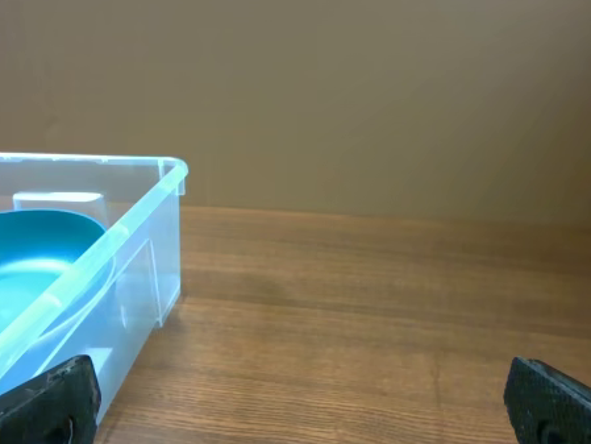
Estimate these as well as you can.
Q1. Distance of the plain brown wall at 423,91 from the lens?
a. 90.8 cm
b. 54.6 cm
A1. b.

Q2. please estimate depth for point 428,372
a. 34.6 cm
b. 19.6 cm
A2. a.

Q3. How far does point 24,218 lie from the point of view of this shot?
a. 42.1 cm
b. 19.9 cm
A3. a.

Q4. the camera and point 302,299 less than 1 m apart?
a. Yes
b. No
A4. a.

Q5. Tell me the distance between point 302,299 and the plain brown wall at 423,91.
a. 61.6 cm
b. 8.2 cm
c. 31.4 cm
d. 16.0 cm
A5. c.

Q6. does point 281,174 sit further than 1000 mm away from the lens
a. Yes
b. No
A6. b.

